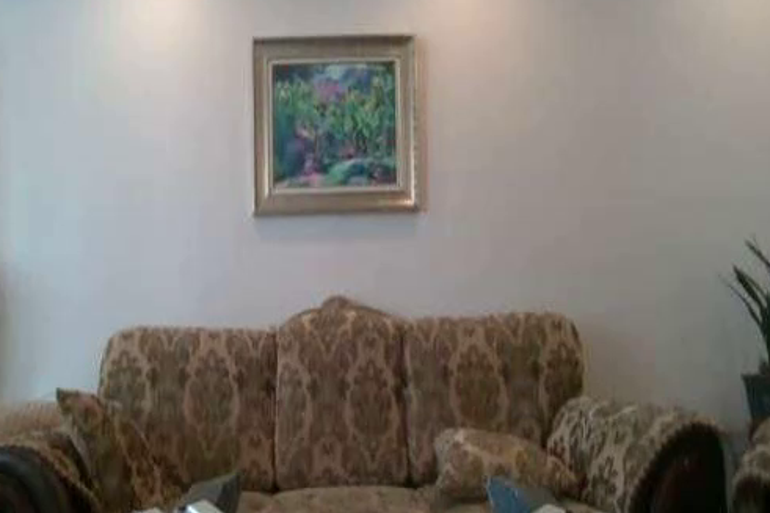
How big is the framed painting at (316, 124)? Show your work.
Physical size ≈ 79.5 cm
Edges: (254, 126), (417, 122)
Size in pixels = sqrt((417 - 254)^2 + (126 - 122)^2) = 163 px
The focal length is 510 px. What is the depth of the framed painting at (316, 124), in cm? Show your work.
Distance = focal length * physical size / size in pixels = 510 * 79.5 / 163 = 248.7 cm
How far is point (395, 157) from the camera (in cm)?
248.9
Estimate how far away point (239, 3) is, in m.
2.53
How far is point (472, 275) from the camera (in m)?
2.46
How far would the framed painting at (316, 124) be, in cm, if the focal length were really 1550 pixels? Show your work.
Distance = focal length * physical size / size in pixels = 1550 * 79.5 / 163 = 756.0 cm
